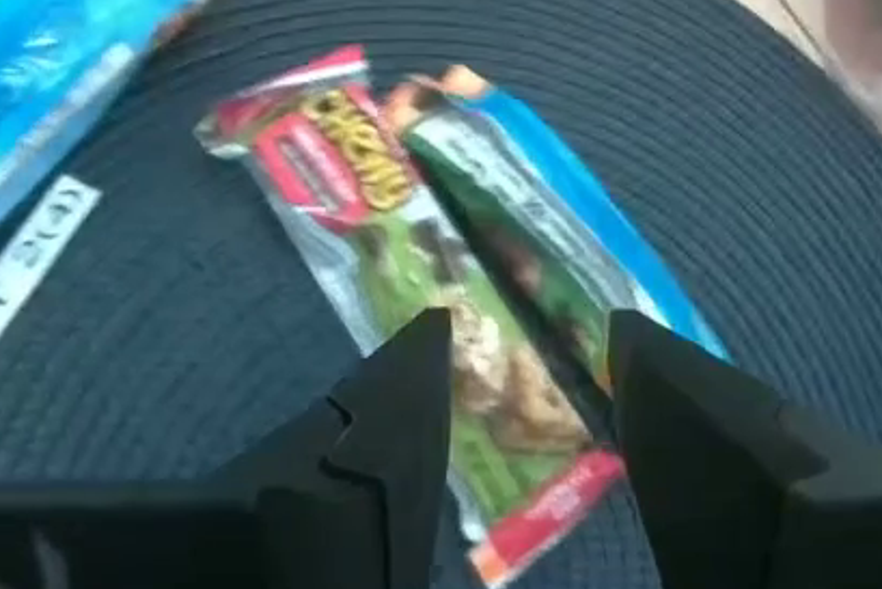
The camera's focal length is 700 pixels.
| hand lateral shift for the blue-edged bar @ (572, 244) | 1.5 cm to the right |
